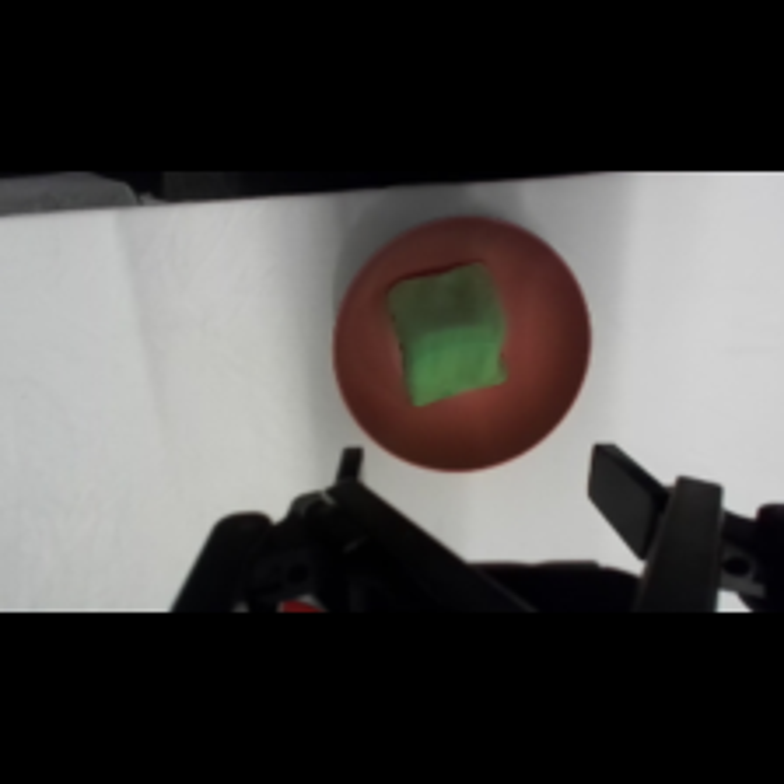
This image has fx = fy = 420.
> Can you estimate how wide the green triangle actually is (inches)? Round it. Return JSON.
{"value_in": 3}
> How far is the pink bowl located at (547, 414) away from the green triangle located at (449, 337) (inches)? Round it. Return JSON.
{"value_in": 4}
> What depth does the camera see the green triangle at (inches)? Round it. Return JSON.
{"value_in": 12}
